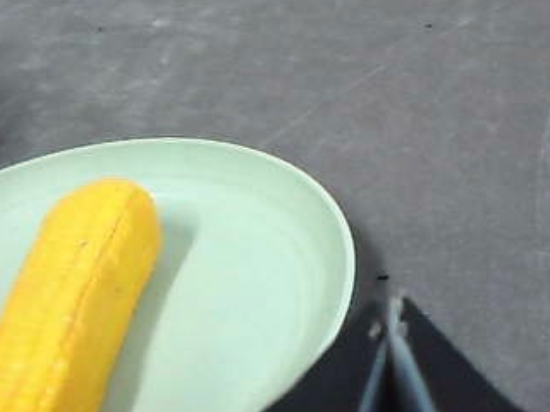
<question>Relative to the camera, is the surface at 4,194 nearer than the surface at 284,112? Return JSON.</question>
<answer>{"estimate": true}</answer>
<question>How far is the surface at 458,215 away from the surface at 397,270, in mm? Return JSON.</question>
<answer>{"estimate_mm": 43}</answer>
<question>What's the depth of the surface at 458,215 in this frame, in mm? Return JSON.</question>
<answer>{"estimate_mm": 335}</answer>
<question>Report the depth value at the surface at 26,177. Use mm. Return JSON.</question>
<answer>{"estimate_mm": 367}</answer>
